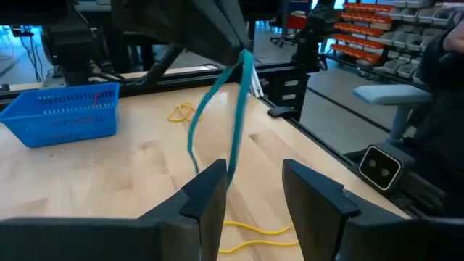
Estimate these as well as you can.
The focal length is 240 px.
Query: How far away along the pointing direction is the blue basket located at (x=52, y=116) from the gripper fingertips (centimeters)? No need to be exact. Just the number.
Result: 23
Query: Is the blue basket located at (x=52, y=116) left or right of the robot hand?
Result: left
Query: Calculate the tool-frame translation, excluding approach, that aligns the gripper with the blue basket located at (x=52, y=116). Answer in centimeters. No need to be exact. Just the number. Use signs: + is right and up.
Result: [-27, -4]
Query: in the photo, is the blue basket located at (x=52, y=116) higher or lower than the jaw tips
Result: higher
